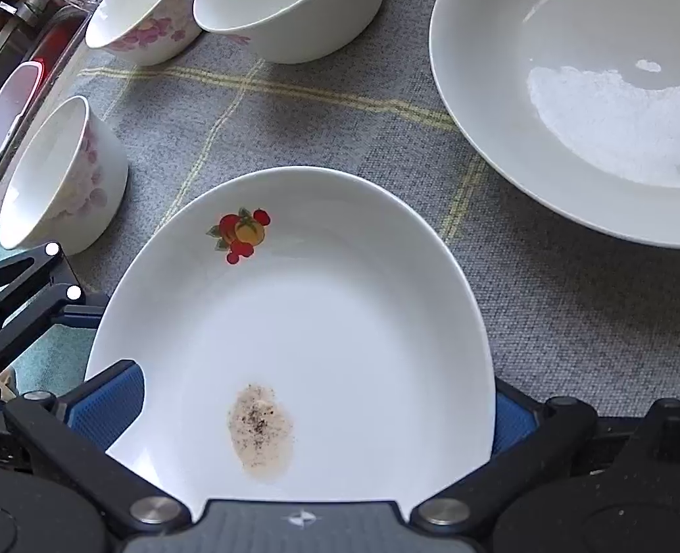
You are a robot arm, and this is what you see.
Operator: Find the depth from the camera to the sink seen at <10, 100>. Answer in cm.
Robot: The sink seen at <10, 100> sits about 57.7 cm away.
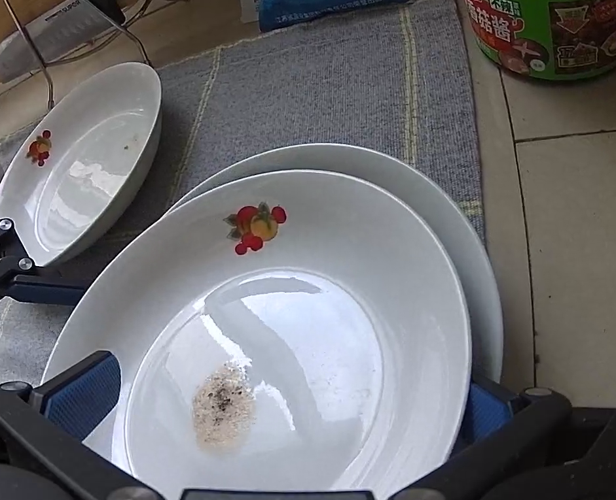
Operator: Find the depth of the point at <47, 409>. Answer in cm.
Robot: The point at <47, 409> sits about 9.3 cm away.
